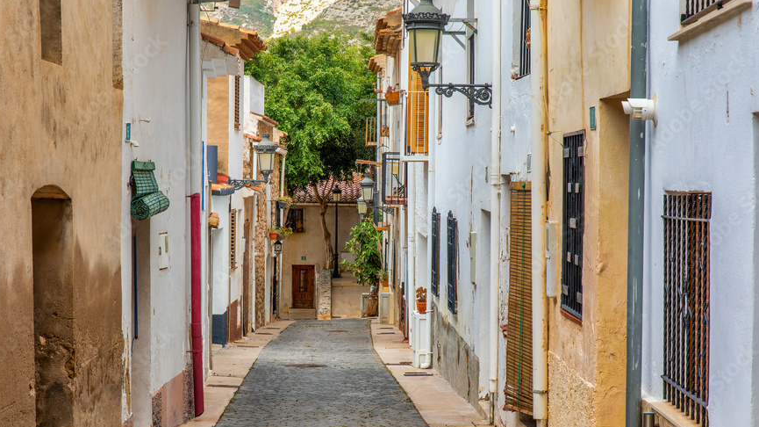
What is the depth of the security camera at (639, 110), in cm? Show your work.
Endpoints: (624, 112), (655, 112)
Physical size ≈ 19.4 cm
Apparent size = 655 − 624 = 31 px
Focal length ≈ 920 px
Depth = focal length × physical size / apparent size = 920 × 19.4 / 31 = 575.7 cm
